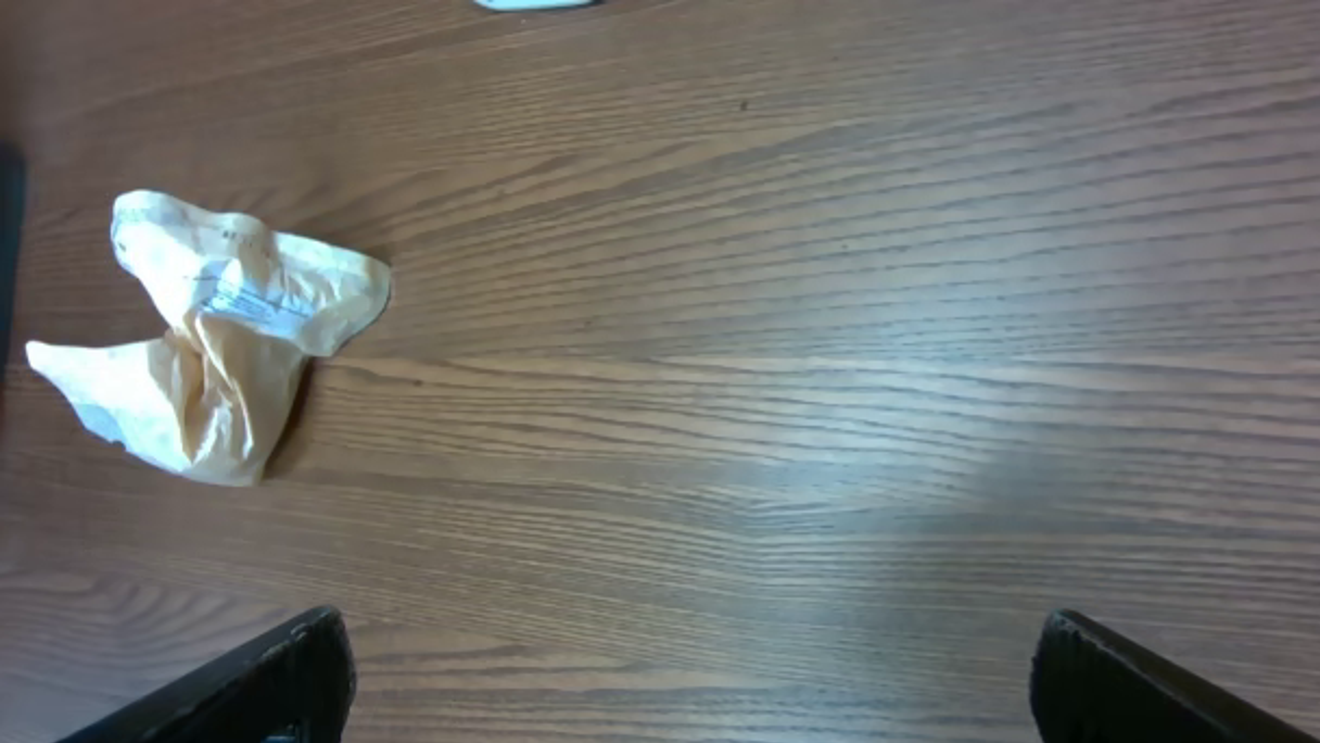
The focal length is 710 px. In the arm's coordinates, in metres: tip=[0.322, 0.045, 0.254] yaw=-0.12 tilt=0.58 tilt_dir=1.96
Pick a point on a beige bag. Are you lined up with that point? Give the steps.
Beige bag: pixel (268, 296)
Going straight down, the gripper lands at: (856, 496)
Error right in the image ≈ -0.342 m
Error up in the image ≈ 0.112 m
Image right, in the arm's axes = (cos(yaw), sin(yaw)) = (cos(-0.12), sin(-0.12)) = (0.993, -0.120)
Image up, in the arm's axes = (-sin(yaw), cos(yaw)) = (0.120, 0.993)
Move = error right · image right + error up · image up = -0.342 · (0.993, -0.120) + 0.112 · (0.120, 0.993) = (-0.326, 0.152) m
New position = tip + move = (0.322, 0.045) + (-0.326, 0.152) = (-0.004, 0.197) m
Length of the move = √((-0.326)² + 0.152²) = 0.360 m
Lined up (within 0.02 m)? 0.360 ≥ 0.02, so no
